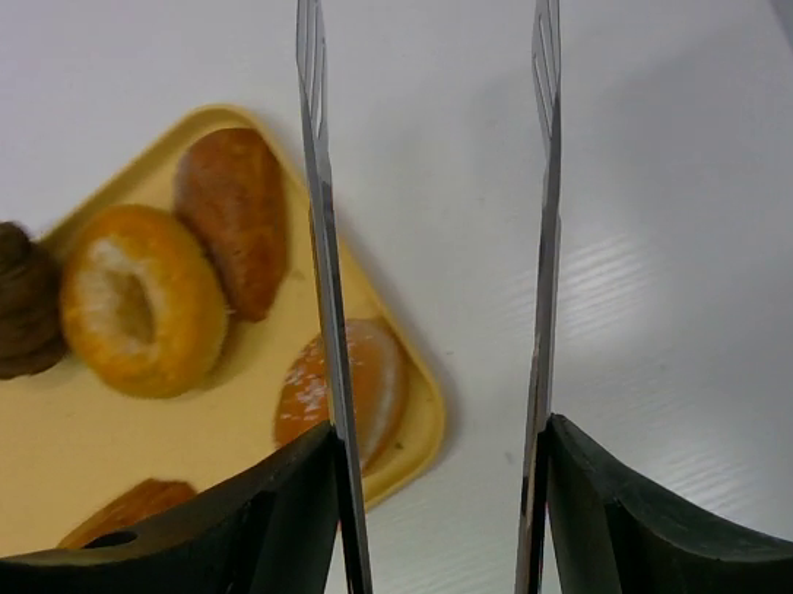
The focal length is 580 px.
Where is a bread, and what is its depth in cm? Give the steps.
Pixel: (230, 183)
Edge pixels: (226, 128), (235, 312)
Size in pixels = sqrt((235 - 226)^2 + (312 - 128)^2) = 184 px
Physical size: about 9.3 cm
Distance from the camera = focal length * physical size / size in pixels = 580 * 9.3 / 184 = 29.3 cm
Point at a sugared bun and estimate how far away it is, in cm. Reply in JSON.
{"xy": [376, 353], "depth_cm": 26.3}
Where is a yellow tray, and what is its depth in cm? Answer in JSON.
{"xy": [76, 441], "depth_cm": 32.0}
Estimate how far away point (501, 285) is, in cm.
28.6
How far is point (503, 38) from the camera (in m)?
0.28
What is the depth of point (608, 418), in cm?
27.8
